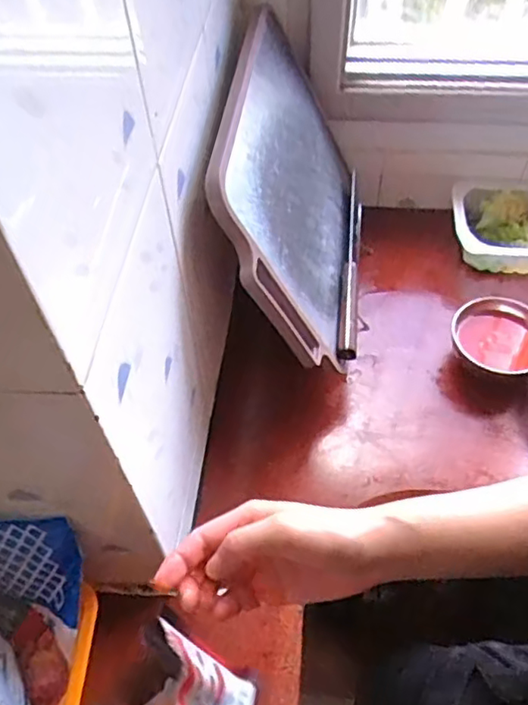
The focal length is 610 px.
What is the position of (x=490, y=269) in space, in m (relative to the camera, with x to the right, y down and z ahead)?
(0.312, -0.114, 0.839)

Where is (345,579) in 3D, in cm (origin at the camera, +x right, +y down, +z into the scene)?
(5.1, 14.2, 37.2)

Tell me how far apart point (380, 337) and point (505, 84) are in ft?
1.17

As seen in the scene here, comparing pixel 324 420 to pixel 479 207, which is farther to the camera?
pixel 479 207

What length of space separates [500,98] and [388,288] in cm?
27.9

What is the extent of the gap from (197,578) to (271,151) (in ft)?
1.39

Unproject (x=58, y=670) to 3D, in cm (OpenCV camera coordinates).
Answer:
(-17.8, 27.5, 51.4)

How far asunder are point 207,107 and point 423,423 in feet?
1.36

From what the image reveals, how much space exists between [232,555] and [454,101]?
0.67 meters

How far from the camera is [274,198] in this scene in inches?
24.05

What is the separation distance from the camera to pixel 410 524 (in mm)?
373

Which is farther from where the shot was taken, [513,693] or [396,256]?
[396,256]

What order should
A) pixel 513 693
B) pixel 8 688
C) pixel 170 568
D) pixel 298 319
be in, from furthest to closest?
pixel 298 319
pixel 8 688
pixel 513 693
pixel 170 568

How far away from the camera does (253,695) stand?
1.706 feet

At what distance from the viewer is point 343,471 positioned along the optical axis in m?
0.67

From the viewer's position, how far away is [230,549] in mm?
357

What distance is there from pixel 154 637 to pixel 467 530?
0.23 meters

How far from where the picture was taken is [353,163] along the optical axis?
0.89 metres

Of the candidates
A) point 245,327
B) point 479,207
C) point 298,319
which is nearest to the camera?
point 298,319

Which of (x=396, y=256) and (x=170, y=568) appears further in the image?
(x=396, y=256)

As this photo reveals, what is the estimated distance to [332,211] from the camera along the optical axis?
2.507 feet

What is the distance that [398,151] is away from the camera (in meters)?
0.86

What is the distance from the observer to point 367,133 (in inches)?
33.34
